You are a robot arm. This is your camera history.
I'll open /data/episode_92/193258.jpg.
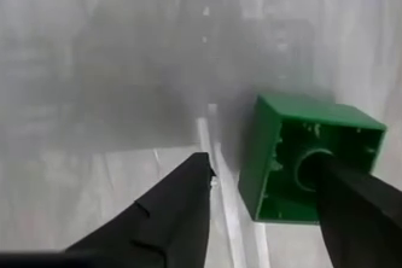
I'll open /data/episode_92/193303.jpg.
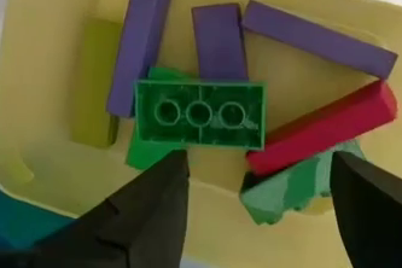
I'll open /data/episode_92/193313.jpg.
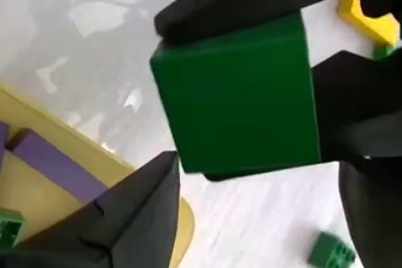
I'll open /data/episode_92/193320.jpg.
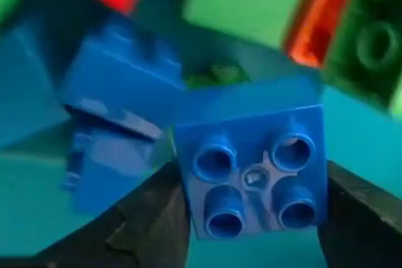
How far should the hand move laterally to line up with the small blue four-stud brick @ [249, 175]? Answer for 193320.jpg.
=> 0.004 m left
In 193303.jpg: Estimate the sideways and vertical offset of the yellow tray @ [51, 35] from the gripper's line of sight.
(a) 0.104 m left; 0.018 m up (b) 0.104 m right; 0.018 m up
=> (a)
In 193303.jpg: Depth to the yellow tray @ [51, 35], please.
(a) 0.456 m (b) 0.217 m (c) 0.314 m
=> (b)
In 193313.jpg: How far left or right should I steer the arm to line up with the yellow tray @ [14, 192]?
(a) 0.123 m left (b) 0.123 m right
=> (a)
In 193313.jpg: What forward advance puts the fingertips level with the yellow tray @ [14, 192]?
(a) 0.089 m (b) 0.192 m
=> (a)
